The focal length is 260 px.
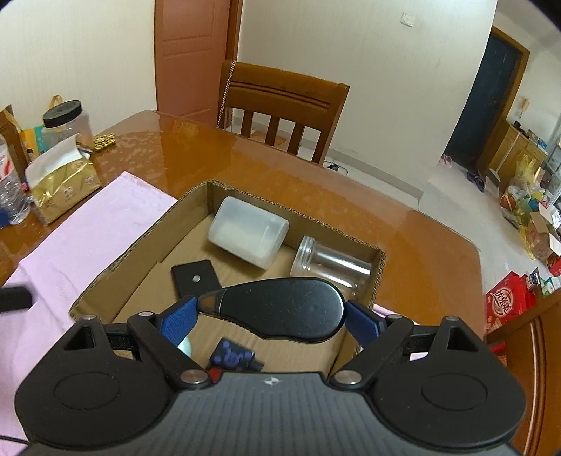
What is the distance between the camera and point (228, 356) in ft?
0.728

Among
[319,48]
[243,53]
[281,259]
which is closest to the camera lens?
[281,259]

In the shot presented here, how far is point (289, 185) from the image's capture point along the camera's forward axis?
0.472 metres

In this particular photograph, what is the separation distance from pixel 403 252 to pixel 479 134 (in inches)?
145.31

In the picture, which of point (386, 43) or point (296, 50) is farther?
point (296, 50)

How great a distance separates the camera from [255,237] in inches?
11.82

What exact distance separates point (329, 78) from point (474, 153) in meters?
2.673

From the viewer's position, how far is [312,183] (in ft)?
1.587

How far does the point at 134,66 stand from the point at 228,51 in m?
0.954

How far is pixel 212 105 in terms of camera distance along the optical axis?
6.332ft

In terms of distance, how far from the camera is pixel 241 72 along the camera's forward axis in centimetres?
66.4

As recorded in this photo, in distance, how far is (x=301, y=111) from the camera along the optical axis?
2.230ft

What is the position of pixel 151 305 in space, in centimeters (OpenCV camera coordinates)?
(-13.8, 7.4, 27.2)

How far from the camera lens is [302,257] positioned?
0.961 feet

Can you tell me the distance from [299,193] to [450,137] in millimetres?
1715

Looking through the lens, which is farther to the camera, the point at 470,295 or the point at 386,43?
the point at 386,43

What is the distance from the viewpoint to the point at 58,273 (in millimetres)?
285

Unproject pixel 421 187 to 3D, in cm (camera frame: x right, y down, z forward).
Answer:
(121.0, -43.4, 181.8)

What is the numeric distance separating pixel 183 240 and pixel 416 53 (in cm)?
184.9

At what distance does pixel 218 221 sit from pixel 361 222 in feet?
0.820

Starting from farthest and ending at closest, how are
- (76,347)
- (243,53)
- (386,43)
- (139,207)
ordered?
(243,53), (386,43), (139,207), (76,347)

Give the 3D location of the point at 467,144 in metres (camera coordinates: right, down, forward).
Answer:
(2.733, -1.344, 2.689)

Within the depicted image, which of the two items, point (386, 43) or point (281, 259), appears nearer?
point (281, 259)
